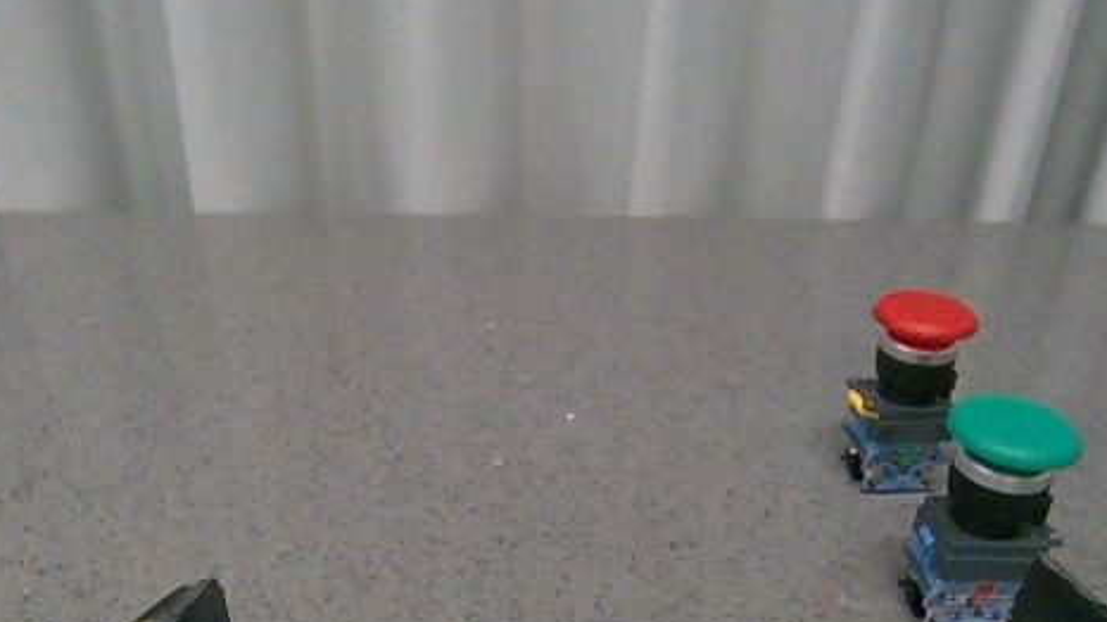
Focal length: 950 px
grip width for the red button: 3.7 centimeters
camera depth of the red button: 35.1 centimeters
